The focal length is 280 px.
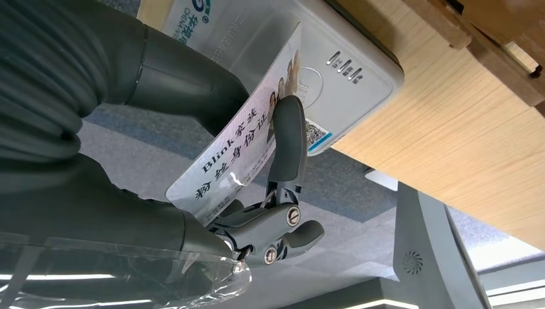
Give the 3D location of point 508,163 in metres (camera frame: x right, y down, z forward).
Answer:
(0.216, 0.005, 0.251)

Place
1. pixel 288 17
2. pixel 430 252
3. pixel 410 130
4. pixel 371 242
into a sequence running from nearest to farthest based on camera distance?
pixel 288 17 → pixel 410 130 → pixel 430 252 → pixel 371 242

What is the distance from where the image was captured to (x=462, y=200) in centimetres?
29.9

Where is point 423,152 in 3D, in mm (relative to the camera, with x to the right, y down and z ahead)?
(133, -5, 242)

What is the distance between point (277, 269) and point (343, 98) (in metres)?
2.886

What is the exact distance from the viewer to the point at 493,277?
281.9 centimetres

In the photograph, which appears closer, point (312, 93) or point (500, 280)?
point (312, 93)

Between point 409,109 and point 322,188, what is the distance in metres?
1.481

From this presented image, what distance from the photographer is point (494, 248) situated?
2.369 meters

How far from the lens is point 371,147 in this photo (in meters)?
0.238

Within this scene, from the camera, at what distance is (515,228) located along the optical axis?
0.349 metres

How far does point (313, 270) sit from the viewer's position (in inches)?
110.71

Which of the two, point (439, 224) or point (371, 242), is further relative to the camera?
point (371, 242)

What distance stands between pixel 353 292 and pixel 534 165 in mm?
3362

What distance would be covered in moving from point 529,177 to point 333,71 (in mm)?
257

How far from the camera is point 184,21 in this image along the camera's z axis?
0.129 m

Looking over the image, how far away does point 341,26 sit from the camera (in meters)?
0.130

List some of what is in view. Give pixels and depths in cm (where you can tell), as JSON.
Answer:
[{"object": "ID card", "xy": [241, 151]}, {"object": "white card reader", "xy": [335, 71], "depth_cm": 14.5}]
